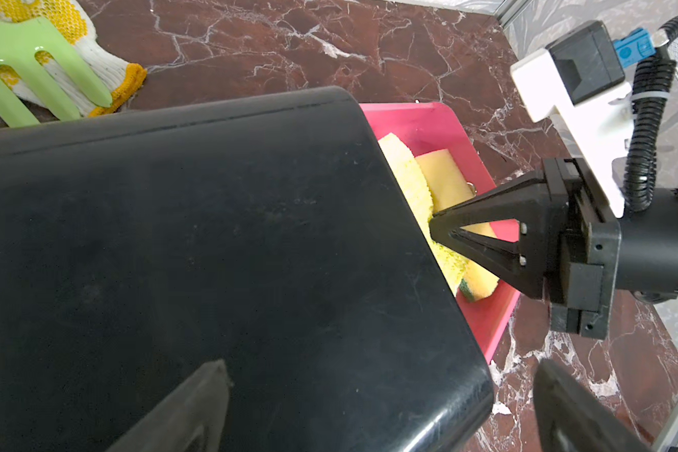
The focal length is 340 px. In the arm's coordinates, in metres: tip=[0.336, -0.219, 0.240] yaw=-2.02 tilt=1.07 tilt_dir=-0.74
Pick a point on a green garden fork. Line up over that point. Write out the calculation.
Green garden fork: at (18, 59)
Spot straight below the gripper: (324, 383)
Offset right in the picture ~ -0.217 m
Offset up in the picture ~ 0.213 m
Picture right, in the arm's axes = (cos(yaw), sin(yaw)) = (cos(-2.02), sin(-2.02)) = (-0.434, -0.901)
Picture up, in the arm's axes = (-sin(yaw), cos(yaw)) = (0.901, -0.434)
Move = offset right * picture right + offset up * picture up = -0.217 * (-0.434, -0.901) + 0.213 * (0.901, -0.434) = (0.286, 0.103) m
Goal = tip + move = (0.336, -0.219) + (0.286, 0.103) = (0.622, -0.116) m
Distance to move = sqrt(0.286**2 + 0.103**2) = 0.304 m
Already lined up (within 0.02 m)? 0.304 >= 0.02, so no
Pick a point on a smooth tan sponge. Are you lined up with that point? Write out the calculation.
Smooth tan sponge: at (442, 181)
Spot straight below the gripper: (324, 383)
Offset right in the picture ~ 0.115 m
Offset up in the picture ~ 0.145 m
Picture right, in the arm's axes = (cos(yaw), sin(yaw)) = (cos(-2.02), sin(-2.02)) = (-0.434, -0.901)
Picture up, in the arm's axes = (-sin(yaw), cos(yaw)) = (0.901, -0.434)
Move = offset right * picture right + offset up * picture up = 0.115 * (-0.434, -0.901) + 0.145 * (0.901, -0.434) = (0.081, -0.167) m
Goal = tip + move = (0.336, -0.219) + (0.081, -0.167) = (0.417, -0.386) m
Distance to move = sqrt(0.081**2 + (-0.167)**2) = 0.186 m
Lined up (within 0.02 m)? 0.186 >= 0.02, so no
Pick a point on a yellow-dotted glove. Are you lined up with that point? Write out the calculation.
Yellow-dotted glove: at (50, 1)
Spot straight below the gripper: (324, 383)
Offset right in the picture ~ -0.223 m
Offset up in the picture ~ 0.281 m
Picture right, in the arm's axes = (cos(yaw), sin(yaw)) = (cos(-2.02), sin(-2.02)) = (-0.434, -0.901)
Picture up, in the arm's axes = (-sin(yaw), cos(yaw)) = (0.901, -0.434)
Move = offset right * picture right + offset up * picture up = -0.223 * (-0.434, -0.901) + 0.281 * (0.901, -0.434) = (0.350, 0.079) m
Goal = tip + move = (0.336, -0.219) + (0.350, 0.079) = (0.686, -0.140) m
Distance to move = sqrt(0.350**2 + 0.079**2) = 0.359 m
Lined up (within 0.02 m)? 0.359 >= 0.02, so no
